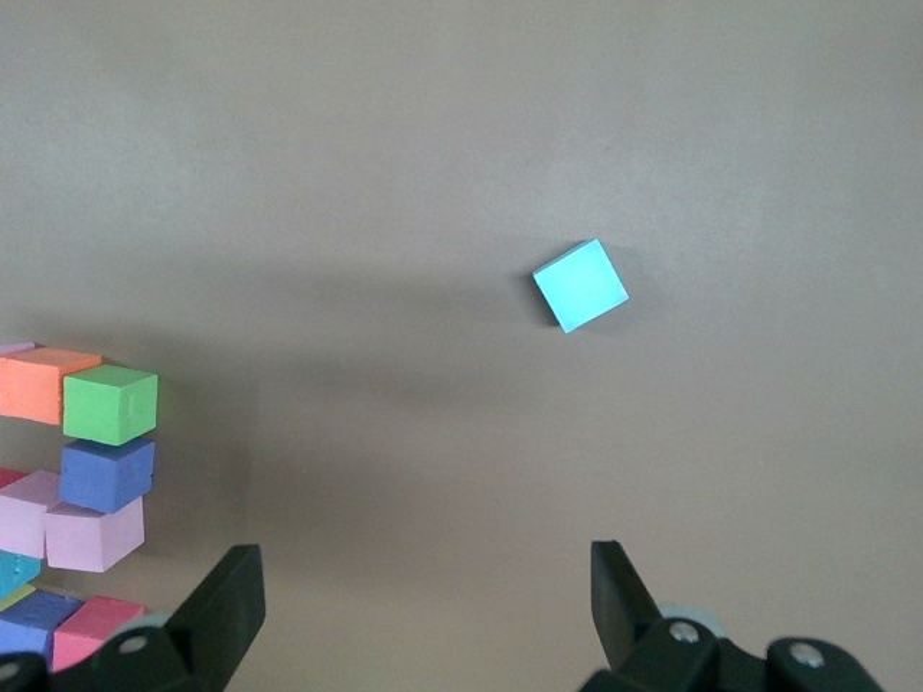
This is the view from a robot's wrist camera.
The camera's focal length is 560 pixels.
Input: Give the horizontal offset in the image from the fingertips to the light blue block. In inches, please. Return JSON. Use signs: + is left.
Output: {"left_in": -4.4}
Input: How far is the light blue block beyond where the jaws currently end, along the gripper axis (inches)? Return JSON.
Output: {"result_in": 12.6}
